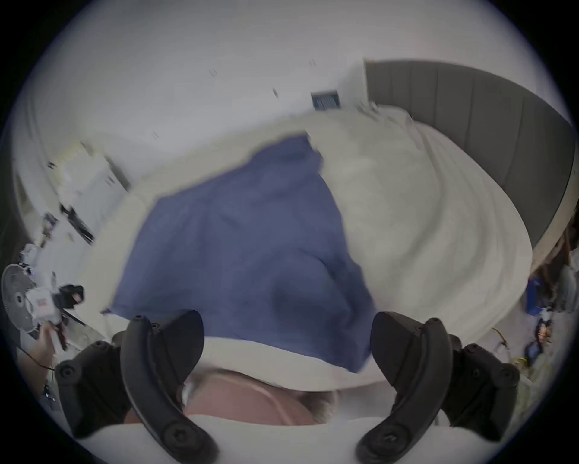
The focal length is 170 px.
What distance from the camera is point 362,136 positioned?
46.5 centimetres

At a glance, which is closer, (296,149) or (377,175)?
(377,175)

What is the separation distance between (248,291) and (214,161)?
0.634m

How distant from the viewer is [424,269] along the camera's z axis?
0.627ft

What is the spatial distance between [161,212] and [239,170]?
330 mm

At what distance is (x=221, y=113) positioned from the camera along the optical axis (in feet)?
3.002

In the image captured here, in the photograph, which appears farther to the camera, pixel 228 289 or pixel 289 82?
pixel 289 82

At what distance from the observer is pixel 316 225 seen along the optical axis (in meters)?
0.283

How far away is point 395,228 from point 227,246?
306 millimetres

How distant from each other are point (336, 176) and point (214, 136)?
42.17 inches

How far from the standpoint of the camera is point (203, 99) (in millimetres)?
818

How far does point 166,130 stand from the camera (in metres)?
0.920

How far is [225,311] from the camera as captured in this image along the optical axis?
0.777ft

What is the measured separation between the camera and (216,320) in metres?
0.231

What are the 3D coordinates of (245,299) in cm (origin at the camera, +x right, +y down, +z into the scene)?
(-6.8, 10.1, 24.2)

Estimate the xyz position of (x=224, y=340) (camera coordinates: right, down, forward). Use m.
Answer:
(-0.097, 0.160, 0.210)

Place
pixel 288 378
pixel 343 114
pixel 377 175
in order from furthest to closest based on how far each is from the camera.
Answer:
pixel 343 114
pixel 377 175
pixel 288 378

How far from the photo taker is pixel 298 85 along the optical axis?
824 millimetres

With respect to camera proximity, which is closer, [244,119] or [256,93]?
[256,93]

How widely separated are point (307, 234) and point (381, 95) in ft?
2.968

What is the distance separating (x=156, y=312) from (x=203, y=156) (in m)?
0.823

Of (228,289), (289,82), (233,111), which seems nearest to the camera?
(228,289)

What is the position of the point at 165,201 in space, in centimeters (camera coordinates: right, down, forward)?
(-48.6, -12.0, 55.1)
